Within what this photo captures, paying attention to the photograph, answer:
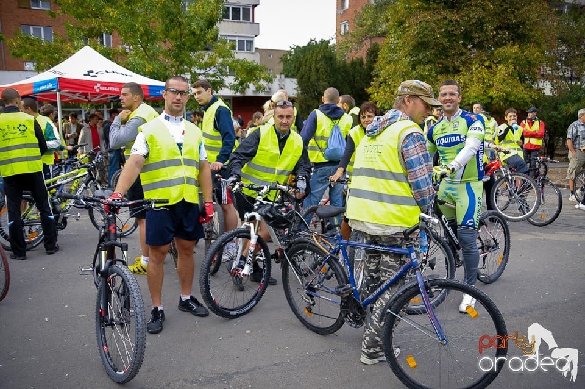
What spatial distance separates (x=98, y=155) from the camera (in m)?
8.72

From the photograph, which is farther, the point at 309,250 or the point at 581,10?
the point at 581,10

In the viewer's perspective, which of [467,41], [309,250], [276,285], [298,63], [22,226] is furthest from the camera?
[298,63]

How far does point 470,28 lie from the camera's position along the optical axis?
17609mm

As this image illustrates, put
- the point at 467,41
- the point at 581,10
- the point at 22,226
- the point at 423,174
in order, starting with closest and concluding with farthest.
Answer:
the point at 423,174 < the point at 22,226 < the point at 467,41 < the point at 581,10

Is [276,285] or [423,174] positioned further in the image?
[276,285]

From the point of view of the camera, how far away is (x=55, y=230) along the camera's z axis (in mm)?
6473

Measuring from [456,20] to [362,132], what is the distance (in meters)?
13.9

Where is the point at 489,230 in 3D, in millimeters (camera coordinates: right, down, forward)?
(2152, 390, 5035)

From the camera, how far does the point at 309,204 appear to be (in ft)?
20.2

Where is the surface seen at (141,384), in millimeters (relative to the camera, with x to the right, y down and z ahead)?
(-1055, 1323, 3205)

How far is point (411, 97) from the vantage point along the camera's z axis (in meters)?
3.21

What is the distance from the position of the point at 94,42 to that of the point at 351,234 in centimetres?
1750

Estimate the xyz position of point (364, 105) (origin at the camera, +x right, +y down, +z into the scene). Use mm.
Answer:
(931, -1143, 5926)

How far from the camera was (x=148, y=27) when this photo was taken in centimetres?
1622

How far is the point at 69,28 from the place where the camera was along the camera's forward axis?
1789 cm

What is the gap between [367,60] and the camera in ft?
92.8

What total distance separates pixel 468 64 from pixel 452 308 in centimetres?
1691

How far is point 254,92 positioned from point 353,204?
3306 cm

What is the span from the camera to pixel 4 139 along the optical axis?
19.2 ft

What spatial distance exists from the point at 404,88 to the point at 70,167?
6.86m

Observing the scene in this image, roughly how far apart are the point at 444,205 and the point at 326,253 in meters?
1.67
